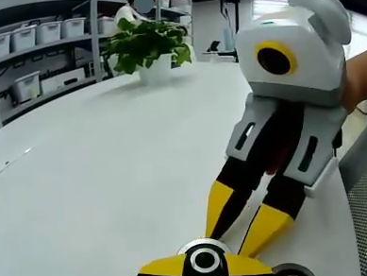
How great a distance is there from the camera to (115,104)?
59.4 cm

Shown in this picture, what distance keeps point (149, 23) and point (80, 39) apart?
177.4 cm

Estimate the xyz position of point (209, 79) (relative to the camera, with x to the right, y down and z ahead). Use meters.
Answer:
(0.111, -0.266, 0.865)

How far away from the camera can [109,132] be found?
15.15 inches

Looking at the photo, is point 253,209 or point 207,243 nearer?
point 207,243

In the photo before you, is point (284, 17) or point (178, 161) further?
point (178, 161)

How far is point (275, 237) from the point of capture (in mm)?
108

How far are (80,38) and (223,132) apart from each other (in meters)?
2.38

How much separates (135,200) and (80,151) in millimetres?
186

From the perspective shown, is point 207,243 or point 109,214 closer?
point 207,243

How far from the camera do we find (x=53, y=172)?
26.9 centimetres

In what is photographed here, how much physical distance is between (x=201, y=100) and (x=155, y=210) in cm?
39.3

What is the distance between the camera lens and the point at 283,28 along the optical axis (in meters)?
0.09

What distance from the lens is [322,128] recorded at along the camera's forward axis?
0.371ft

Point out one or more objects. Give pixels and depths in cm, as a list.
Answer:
- wheel [204,265]: 10.7 cm

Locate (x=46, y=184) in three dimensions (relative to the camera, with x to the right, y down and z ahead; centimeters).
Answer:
(-20.7, 5.9, 24.1)

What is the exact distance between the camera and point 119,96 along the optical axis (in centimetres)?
71.3

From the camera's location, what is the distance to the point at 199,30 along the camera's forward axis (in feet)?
17.02
